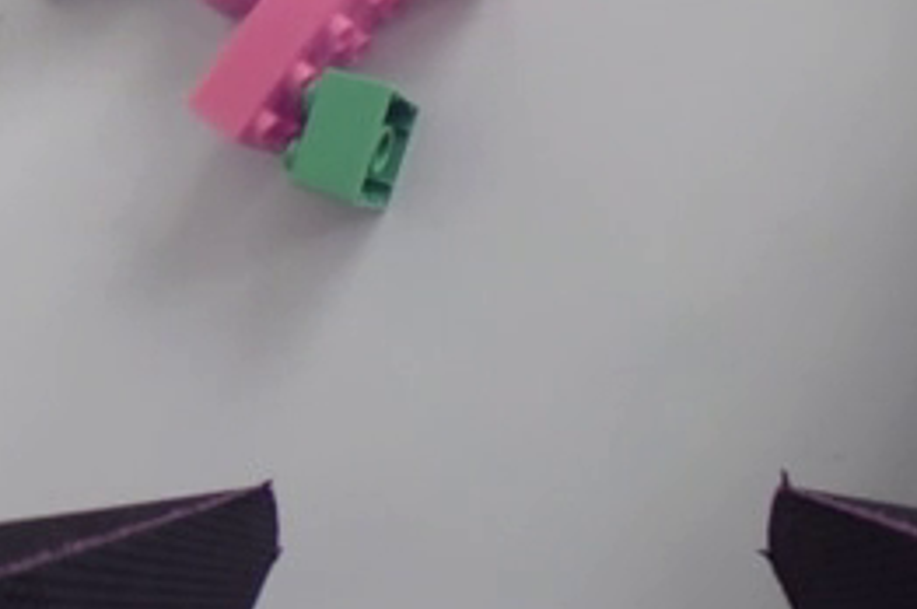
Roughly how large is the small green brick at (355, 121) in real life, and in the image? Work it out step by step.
Physical size ≈ 3.1 cm
Endpoints: (332, 193), (370, 77)
Size in pixels = √((370 - 332)² + (193 - 77)²) = 122 px
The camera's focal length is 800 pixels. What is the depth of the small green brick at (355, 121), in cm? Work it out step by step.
Distance from the camera = focal length × physical size / size in pixels = 800 × 3.1 / 122 = 20.3 cm
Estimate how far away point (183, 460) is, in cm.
23.6
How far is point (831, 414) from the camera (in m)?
0.214
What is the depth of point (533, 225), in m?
0.219
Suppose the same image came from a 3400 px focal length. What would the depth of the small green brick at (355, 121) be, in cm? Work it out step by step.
Distance from the camera = focal length × physical size / size in pixels = 3400 × 3.1 / 122 = 86.4 cm
